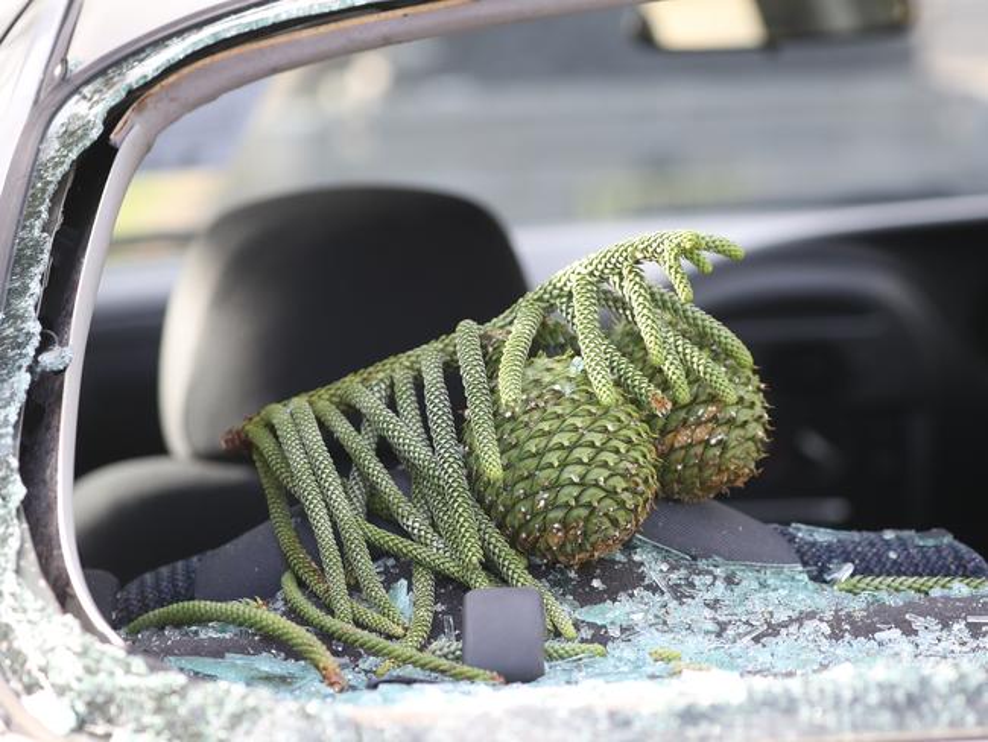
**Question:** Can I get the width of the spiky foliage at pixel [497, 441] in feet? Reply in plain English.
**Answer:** About 0.6 ft across.

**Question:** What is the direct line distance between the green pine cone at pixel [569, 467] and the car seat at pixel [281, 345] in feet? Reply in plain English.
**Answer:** Just about 2.3 ft.

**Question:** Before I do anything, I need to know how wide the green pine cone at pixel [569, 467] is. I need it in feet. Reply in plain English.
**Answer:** The green pine cone at pixel [569, 467]: about 0.4 ft.

